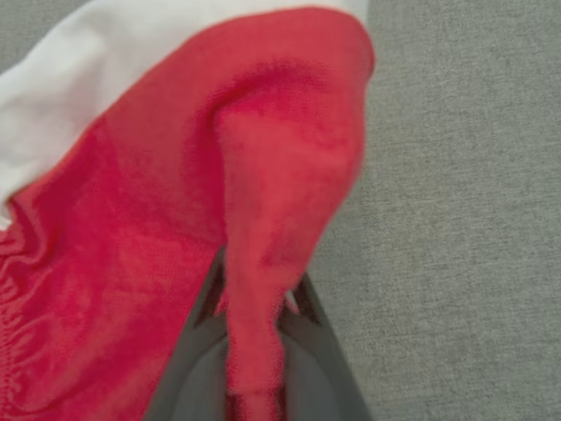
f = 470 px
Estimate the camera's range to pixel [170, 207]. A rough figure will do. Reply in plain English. About 11 cm.
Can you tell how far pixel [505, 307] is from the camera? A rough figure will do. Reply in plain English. About 17 cm.
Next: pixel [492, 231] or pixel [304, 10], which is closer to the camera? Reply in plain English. Pixel [304, 10] is in front.
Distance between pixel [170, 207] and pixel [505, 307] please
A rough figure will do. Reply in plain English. My estimate is 13 cm.
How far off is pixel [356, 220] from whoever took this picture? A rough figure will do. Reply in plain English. The camera is 18 cm from pixel [356, 220].
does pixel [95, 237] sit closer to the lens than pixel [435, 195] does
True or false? true
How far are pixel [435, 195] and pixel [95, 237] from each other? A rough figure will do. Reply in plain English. Just about 13 cm.
